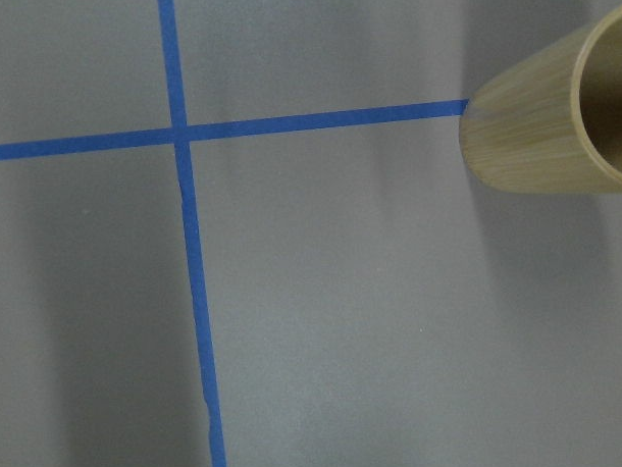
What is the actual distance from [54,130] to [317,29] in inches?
7.20

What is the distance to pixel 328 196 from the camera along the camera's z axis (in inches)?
12.46

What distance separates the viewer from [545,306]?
0.33m

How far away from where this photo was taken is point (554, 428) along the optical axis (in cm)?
33.8

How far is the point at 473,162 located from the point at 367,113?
0.08 metres

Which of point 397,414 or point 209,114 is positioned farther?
point 397,414

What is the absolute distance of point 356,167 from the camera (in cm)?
31.6

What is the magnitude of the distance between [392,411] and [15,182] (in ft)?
0.97

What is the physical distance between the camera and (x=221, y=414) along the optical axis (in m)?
0.32

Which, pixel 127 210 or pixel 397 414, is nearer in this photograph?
pixel 127 210

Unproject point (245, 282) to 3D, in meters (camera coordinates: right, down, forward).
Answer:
(-0.044, 0.033, 0.318)

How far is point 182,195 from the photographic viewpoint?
1.021ft

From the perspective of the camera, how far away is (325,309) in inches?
12.69

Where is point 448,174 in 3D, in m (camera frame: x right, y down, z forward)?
(0.093, -0.040, 0.320)

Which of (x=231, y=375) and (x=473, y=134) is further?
(x=231, y=375)

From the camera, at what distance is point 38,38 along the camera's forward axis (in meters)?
0.30

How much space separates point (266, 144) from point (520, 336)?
0.22 metres

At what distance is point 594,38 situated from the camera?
0.635 ft

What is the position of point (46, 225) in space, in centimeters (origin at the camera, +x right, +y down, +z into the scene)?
(-17.4, -0.5, 30.8)

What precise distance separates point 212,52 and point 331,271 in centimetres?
16.4

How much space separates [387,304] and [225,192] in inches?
5.27
